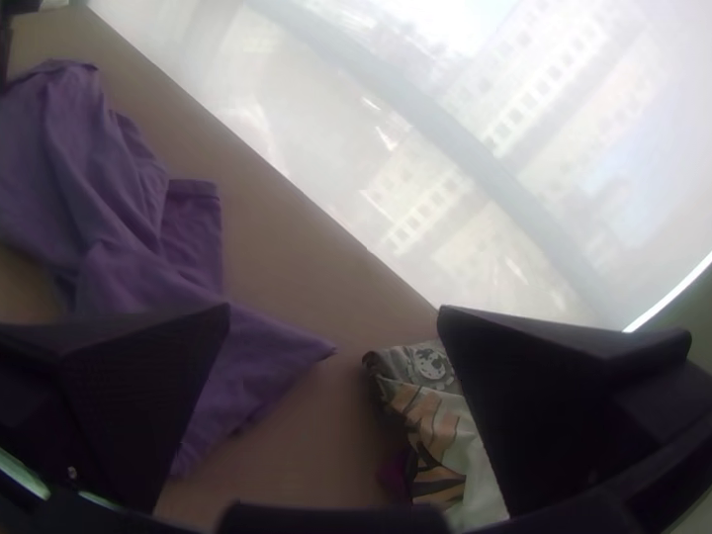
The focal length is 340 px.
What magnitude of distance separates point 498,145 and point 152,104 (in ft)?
1.988

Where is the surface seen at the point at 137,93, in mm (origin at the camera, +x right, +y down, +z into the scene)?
(-340, -262, 397)

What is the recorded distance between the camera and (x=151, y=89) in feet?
1.383

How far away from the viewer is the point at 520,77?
1.614 feet

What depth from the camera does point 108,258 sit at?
210 millimetres

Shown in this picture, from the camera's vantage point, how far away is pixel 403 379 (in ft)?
1.085

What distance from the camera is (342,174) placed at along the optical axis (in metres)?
0.717

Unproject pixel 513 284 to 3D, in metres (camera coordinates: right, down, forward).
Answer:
(0.342, 0.045, 0.683)

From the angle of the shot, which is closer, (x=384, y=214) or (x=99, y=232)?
(x=99, y=232)

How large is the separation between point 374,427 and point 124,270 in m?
0.281

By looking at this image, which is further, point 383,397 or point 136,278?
point 383,397

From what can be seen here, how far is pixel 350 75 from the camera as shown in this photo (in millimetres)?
613

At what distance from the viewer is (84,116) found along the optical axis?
28.5 cm

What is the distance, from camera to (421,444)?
29.5 centimetres

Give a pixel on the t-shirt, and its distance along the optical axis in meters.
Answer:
(98,227), 0.227 meters

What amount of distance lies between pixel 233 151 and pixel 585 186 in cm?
63.2

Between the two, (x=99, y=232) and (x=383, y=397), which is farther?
(x=383, y=397)

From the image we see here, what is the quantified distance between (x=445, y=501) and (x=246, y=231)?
36.2 centimetres
